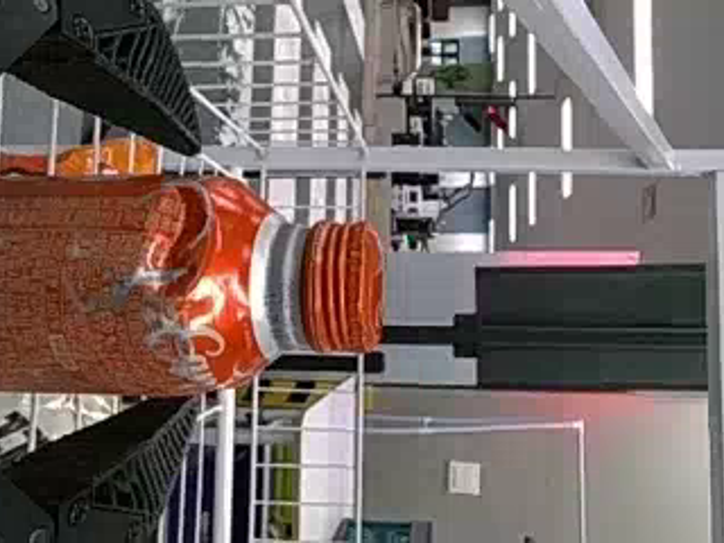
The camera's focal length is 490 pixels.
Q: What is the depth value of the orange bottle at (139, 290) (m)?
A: That's 0.119 m.
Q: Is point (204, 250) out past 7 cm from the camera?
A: yes
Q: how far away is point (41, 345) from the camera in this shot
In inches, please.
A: That's 4.9 in.
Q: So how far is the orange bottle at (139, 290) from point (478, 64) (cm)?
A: Looks like 963.7 cm.
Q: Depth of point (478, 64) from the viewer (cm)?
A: 872.3 cm.
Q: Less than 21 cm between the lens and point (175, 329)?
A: yes
